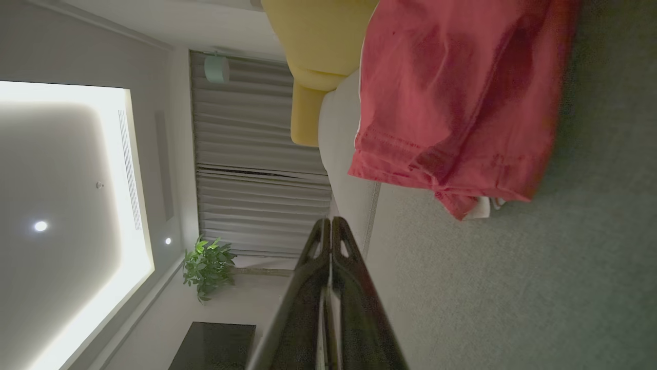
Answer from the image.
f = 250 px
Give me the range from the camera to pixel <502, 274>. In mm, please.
It's about 149 millimetres away.
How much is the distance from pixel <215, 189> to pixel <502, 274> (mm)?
Roughly 4096 millimetres in a straight line.
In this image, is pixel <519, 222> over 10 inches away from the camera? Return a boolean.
False
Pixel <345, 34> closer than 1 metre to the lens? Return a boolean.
True
